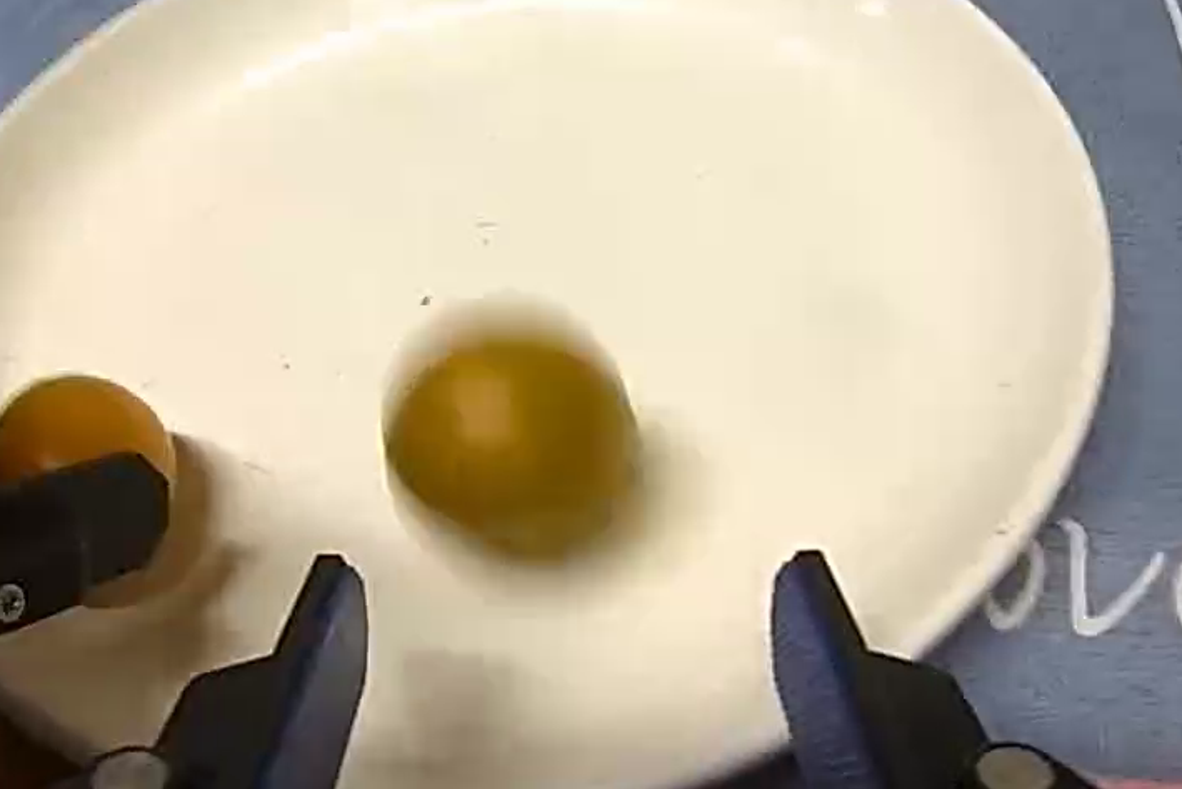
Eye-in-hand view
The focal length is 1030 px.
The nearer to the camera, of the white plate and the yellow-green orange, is the yellow-green orange.
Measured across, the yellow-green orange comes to 4 cm.
